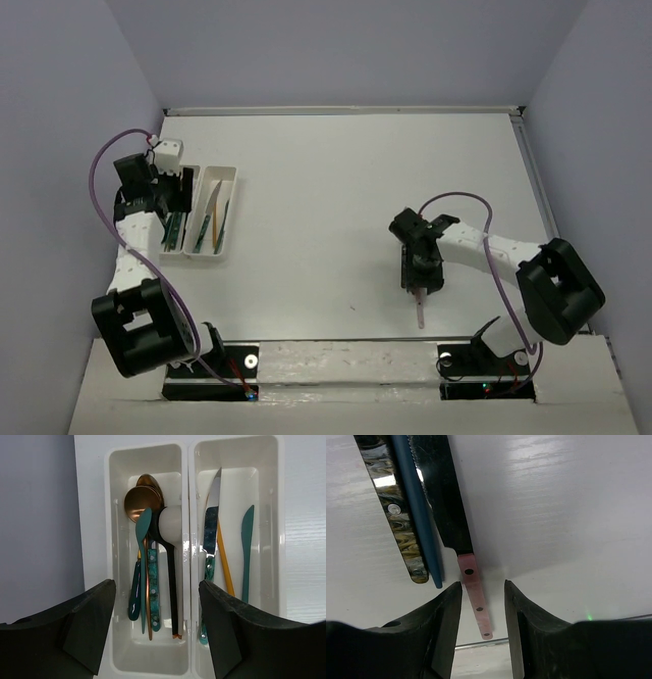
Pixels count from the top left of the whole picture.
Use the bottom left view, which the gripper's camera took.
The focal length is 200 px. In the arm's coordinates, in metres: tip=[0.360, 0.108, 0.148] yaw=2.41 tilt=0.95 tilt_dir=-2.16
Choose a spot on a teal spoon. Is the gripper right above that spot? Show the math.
Teal spoon: pixel (144, 528)
Going straight down, the gripper lands at: (177, 575)
Gap right in the image: about -0.036 m
Gap up in the image: about 0.059 m
Image right, in the arm's axes = (cos(yaw), sin(yaw)) = (cos(2.41), sin(2.41)) = (-0.744, 0.668)
Image up, in the arm's axes = (-sin(yaw), cos(yaw)) = (-0.668, -0.744)
Move = gap right * image right + gap up * image up = -0.036 * (-0.744, 0.668) + 0.059 * (-0.668, -0.744) = (-0.013, -0.068) m
Target = tip + move = (0.360, 0.108) + (-0.013, -0.068) = (0.347, 0.040) m
Length of the move = sqrt((-0.013)^2 + (-0.068)^2) = 0.069 m
Lined up (within 0.02 m)? 0.069 >= 0.02, so no
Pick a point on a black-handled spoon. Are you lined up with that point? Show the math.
Black-handled spoon: pixel (171, 582)
Going straight down, the gripper lands at: (177, 575)
Gap right in the image: about -0.007 m
Gap up in the image: about -0.009 m
Image right, in the arm's axes = (cos(yaw), sin(yaw)) = (cos(2.41), sin(2.41)) = (-0.744, 0.668)
Image up, in the arm's axes = (-sin(yaw), cos(yaw)) = (-0.668, -0.744)
Move = gap right * image right + gap up * image up = -0.007 * (-0.744, 0.668) + (-0.009) * (-0.668, -0.744) = (0.011, 0.002) m
Target = tip + move = (0.360, 0.108) + (0.011, 0.002) = (0.371, 0.110) m
Length of the move = sqrt(0.011^2 + 0.002^2) = 0.011 m
Lined up (within 0.02 m)? 0.011 < 0.02, so yes
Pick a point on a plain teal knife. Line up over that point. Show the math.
Plain teal knife: pixel (248, 546)
Going straight down, the gripper lands at: (177, 575)
Gap right in the image: about 0.093 m
Gap up in the image: about 0.037 m
Image right, in the arm's axes = (cos(yaw), sin(yaw)) = (cos(2.41), sin(2.41)) = (-0.744, 0.668)
Image up, in the arm's axes = (-sin(yaw), cos(yaw)) = (-0.668, -0.744)
Move = gap right * image right + gap up * image up = 0.093 * (-0.744, 0.668) + 0.037 * (-0.668, -0.744) = (-0.094, 0.035) m
Target = tip + move = (0.360, 0.108) + (-0.094, 0.035) = (0.266, 0.143) m
Length of the move = sqrt((-0.094)^2 + 0.035^2) = 0.100 m
Lined up already (within 0.02 m)? 0.100 >= 0.02, so no
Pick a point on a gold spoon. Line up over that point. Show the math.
Gold spoon: pixel (141, 504)
Going straight down, the gripper lands at: (177, 575)
Gap right in the image: about -0.042 m
Gap up in the image: about 0.094 m
Image right, in the arm's axes = (cos(yaw), sin(yaw)) = (cos(2.41), sin(2.41)) = (-0.744, 0.668)
Image up, in the arm's axes = (-sin(yaw), cos(yaw)) = (-0.668, -0.744)
Move = gap right * image right + gap up * image up = -0.042 * (-0.744, 0.668) + 0.094 * (-0.668, -0.744) = (-0.032, -0.098) m
Target = tip + move = (0.360, 0.108) + (-0.032, -0.098) = (0.328, 0.010) m
Length of the move = sqrt((-0.032)^2 + (-0.098)^2) = 0.103 m
Lined up already (within 0.02 m)? 0.103 >= 0.02, so no
